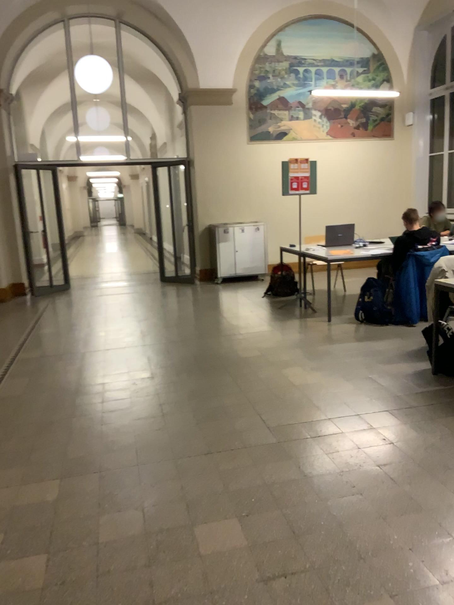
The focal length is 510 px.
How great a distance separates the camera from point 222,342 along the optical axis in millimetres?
4863

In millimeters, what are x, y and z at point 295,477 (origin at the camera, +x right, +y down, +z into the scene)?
(345, 901, 2514)

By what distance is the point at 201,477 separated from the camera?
2.56m

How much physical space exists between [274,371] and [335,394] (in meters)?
0.66

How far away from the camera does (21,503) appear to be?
2.43 m

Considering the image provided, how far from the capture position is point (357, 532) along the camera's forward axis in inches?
82.0

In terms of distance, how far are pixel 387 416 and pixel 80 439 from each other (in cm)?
189

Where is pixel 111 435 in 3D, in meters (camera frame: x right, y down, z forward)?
(-0.70, 0.85, 3.09)

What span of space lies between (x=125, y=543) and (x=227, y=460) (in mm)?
764

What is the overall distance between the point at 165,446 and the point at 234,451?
40 cm

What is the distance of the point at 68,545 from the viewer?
2100 millimetres

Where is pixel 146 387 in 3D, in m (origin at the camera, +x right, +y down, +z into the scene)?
(-0.60, 0.70, 3.84)

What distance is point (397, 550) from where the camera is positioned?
197 centimetres

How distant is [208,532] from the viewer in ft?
7.01

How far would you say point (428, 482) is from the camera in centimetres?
240

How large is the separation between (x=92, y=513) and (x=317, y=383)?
1978 mm

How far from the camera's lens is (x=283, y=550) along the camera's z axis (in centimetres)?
200
